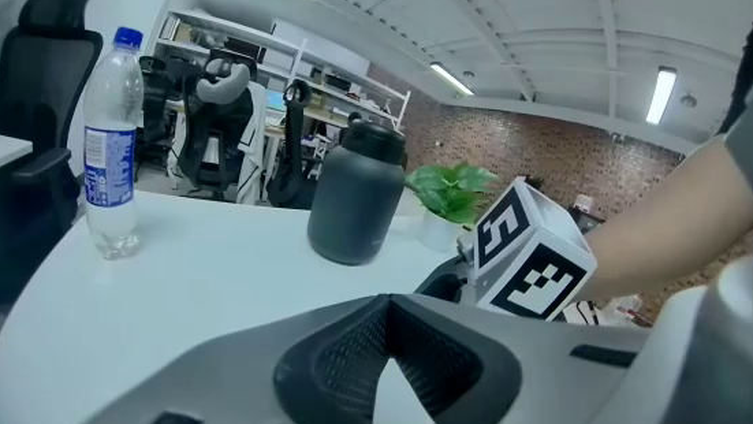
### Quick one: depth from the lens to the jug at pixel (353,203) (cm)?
28.6 centimeters.

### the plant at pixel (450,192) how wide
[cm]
12.5 centimeters.

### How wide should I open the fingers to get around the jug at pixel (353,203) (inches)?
4.9 inches.

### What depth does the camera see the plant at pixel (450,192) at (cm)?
45.6 centimeters.

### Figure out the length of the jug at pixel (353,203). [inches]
8.5 inches.

